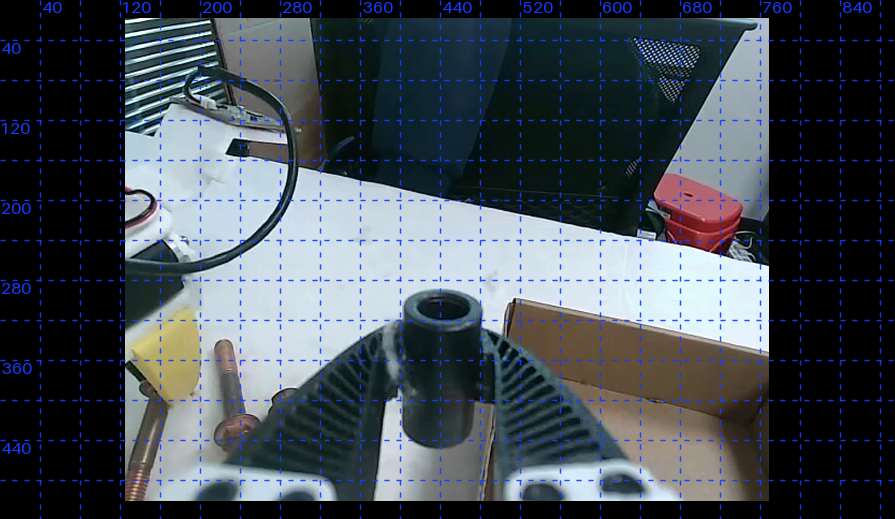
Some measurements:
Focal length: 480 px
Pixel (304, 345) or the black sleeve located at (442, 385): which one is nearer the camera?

the black sleeve located at (442, 385)

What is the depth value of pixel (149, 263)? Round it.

roughly 0.15 m

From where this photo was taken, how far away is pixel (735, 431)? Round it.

roughly 0.28 m

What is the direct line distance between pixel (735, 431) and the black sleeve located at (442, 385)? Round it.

roughly 0.24 m

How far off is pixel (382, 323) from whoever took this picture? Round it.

roughly 0.32 m

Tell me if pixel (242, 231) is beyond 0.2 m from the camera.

yes

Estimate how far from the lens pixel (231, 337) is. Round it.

roughly 0.29 m

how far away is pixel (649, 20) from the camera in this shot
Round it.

roughly 0.49 m

